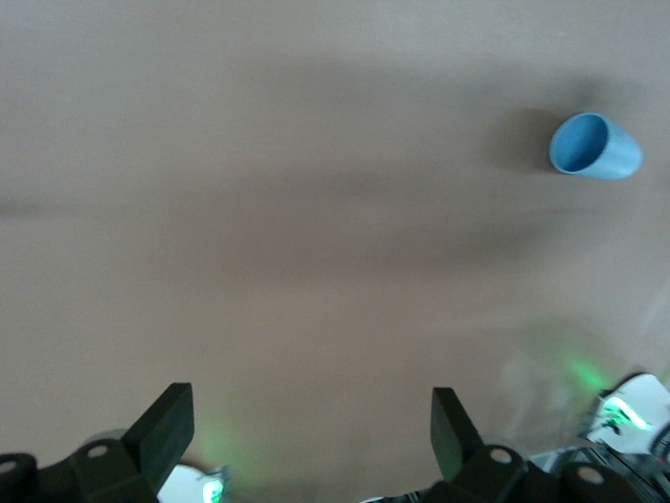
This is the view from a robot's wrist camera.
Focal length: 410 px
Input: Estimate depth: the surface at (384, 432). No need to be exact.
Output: ~0.75 m
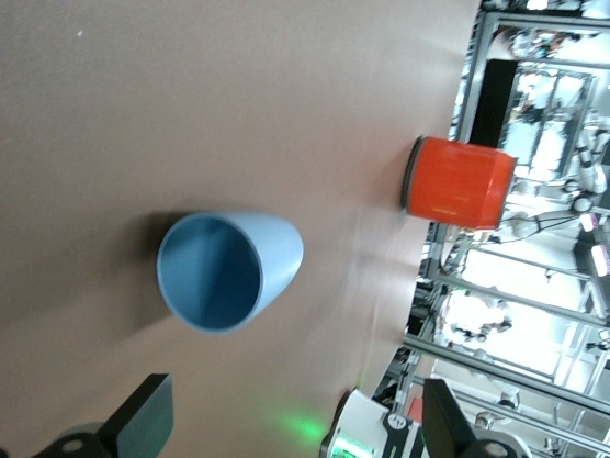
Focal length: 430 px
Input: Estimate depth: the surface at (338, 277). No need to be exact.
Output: ~0.64 m
